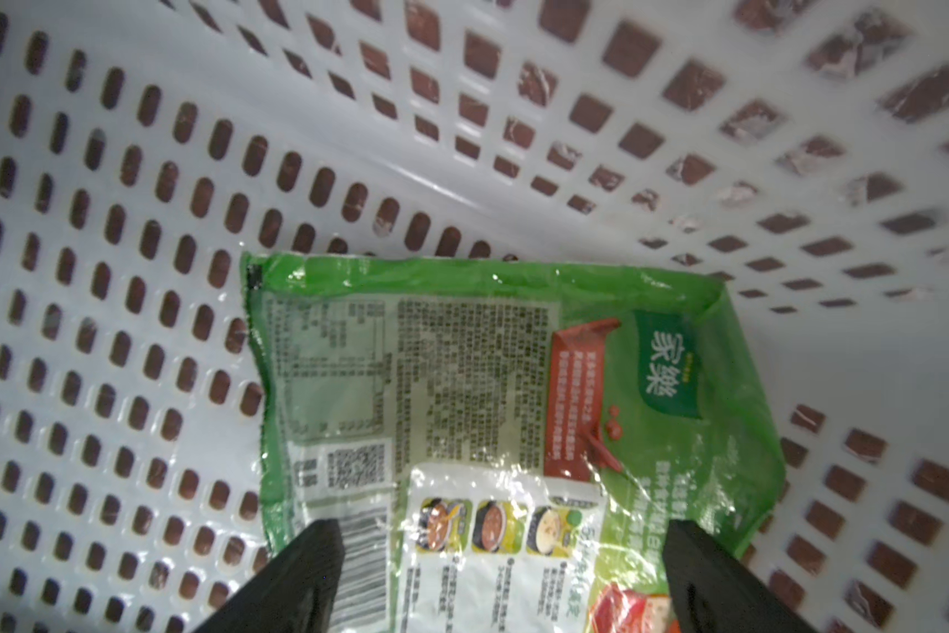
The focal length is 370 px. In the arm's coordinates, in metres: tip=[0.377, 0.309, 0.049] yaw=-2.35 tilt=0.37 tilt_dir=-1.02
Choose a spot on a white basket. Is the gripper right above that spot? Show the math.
White basket: pixel (891, 317)
Going straight down, the gripper lands at: (496, 494)
Gap right in the image ~ 0.084 m
Gap up in the image ~ 0.054 m
Image right, in the arm's axes = (cos(yaw), sin(yaw)) = (cos(-2.35), sin(-2.35)) = (-0.703, -0.711)
Image up, in the arm's axes = (-sin(yaw), cos(yaw)) = (0.711, -0.703)
Move = gap right * image right + gap up * image up = 0.084 * (-0.703, -0.711) + 0.054 * (0.711, -0.703) = (-0.021, -0.098) m
Goal = tip + move = (0.377, 0.309) + (-0.021, -0.098) = (0.356, 0.211) m
Distance to move = sqrt((-0.021)**2 + (-0.098)**2) = 0.100 m
Lined up (within 0.02 m)? 0.100 >= 0.02, so no
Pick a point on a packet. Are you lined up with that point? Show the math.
Packet: pixel (507, 411)
Going straight down, the gripper lands at: (496, 494)
Gap right in the image ~ 0.003 m
Gap up in the image ~ 0.024 m
Image right, in the arm's axes = (cos(yaw), sin(yaw)) = (cos(-2.35), sin(-2.35)) = (-0.703, -0.711)
Image up, in the arm's axes = (-sin(yaw), cos(yaw)) = (0.711, -0.703)
Move = gap right * image right + gap up * image up = 0.003 * (-0.703, -0.711) + 0.024 * (0.711, -0.703) = (0.015, -0.019) m
Goal = tip + move = (0.377, 0.309) + (0.015, -0.019) = (0.392, 0.290) m
Distance to move = sqrt(0.015**2 + (-0.019)**2) = 0.024 m
Lined up (within 0.02 m)? 0.024 >= 0.02, so no
